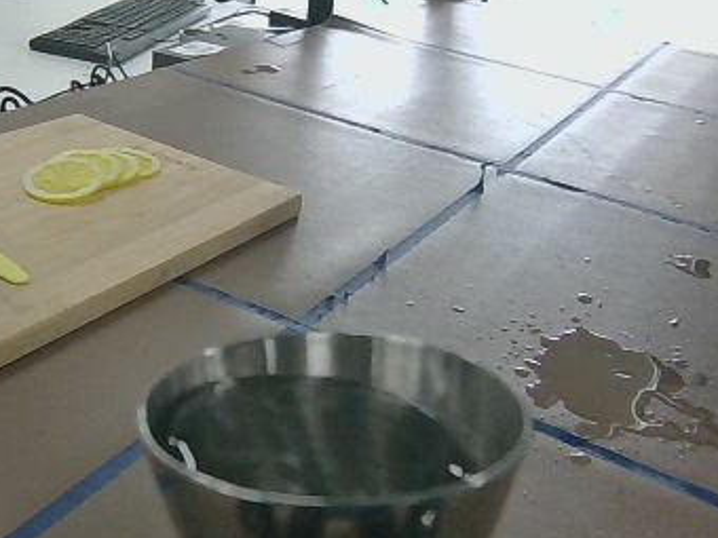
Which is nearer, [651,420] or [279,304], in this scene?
[651,420]

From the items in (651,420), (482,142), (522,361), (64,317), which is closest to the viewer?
(64,317)

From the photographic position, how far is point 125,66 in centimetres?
140.4

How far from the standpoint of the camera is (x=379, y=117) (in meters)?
1.031

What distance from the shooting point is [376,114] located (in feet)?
3.404

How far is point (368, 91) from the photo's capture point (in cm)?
110.7

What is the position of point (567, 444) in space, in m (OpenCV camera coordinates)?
(0.111, 0.094, 0.550)

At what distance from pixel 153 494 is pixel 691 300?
0.450 meters

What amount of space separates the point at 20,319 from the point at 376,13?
1080 millimetres

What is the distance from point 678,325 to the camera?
70.3 centimetres

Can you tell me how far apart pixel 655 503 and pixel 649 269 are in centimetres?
30.0

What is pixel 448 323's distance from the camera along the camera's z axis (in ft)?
2.128

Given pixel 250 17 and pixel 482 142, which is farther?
pixel 250 17

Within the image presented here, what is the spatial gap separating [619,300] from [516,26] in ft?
3.018

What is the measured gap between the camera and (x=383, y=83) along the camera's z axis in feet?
3.784

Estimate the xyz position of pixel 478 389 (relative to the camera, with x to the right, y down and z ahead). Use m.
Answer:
(0.027, 0.027, 0.229)

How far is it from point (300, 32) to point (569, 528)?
970mm

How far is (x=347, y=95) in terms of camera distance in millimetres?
1087

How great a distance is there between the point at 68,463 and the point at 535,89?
89.4 centimetres

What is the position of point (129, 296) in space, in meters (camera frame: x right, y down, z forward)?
(-0.141, 0.017, 0.597)

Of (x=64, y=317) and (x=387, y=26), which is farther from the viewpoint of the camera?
(x=387, y=26)

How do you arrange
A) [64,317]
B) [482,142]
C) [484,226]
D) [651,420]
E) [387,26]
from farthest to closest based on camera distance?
[387,26], [482,142], [484,226], [651,420], [64,317]

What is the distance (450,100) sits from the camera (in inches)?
44.42
